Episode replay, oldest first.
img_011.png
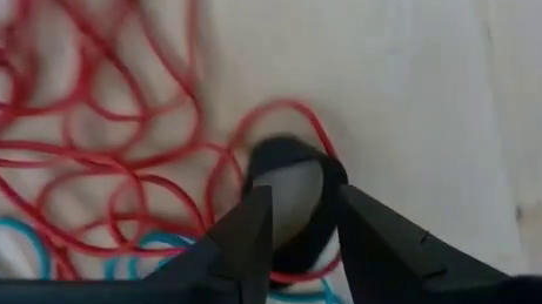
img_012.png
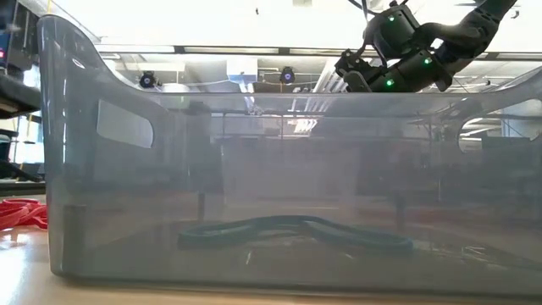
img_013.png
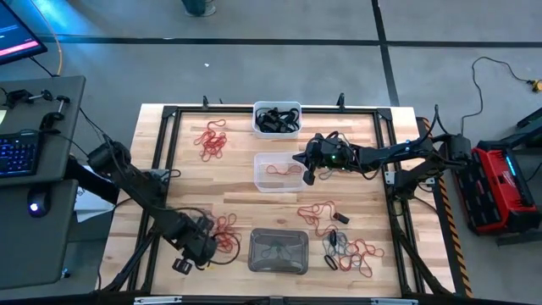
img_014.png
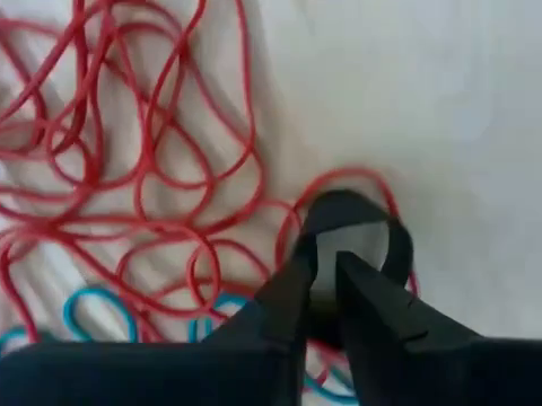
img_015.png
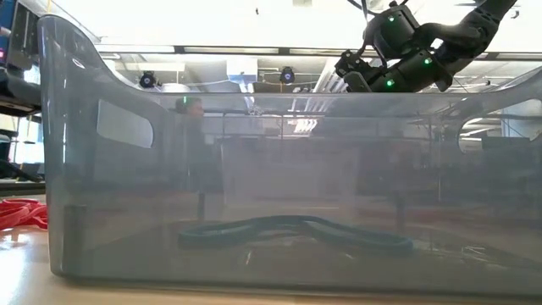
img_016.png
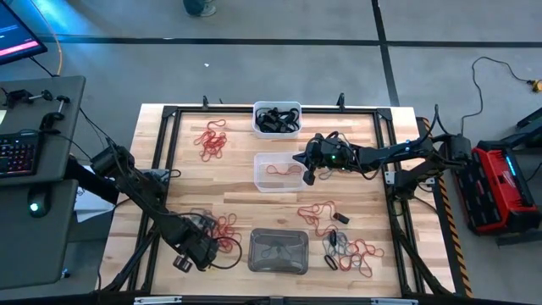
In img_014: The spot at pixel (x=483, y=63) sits 109 millimetres from the camera.
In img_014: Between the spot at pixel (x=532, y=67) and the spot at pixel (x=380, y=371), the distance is 105 millimetres.
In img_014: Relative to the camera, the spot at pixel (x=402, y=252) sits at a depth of 121 millimetres.
